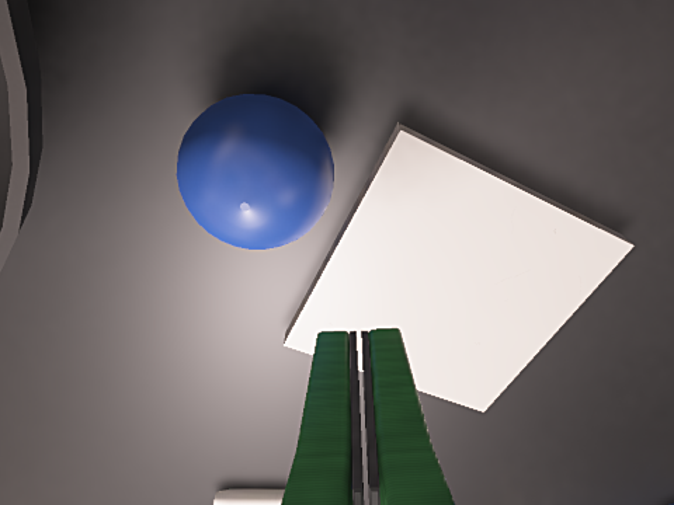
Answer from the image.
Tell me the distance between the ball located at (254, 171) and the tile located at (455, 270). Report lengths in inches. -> 3.1 in
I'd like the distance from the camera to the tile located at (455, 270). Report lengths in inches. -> 6.1 in
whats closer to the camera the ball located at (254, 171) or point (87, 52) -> The ball located at (254, 171)
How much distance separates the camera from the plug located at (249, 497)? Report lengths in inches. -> 8.8 in
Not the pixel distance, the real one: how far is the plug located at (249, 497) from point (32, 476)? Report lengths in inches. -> 3.9 in
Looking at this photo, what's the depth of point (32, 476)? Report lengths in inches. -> 8.8 in
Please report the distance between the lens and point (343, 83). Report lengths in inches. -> 5.2 in
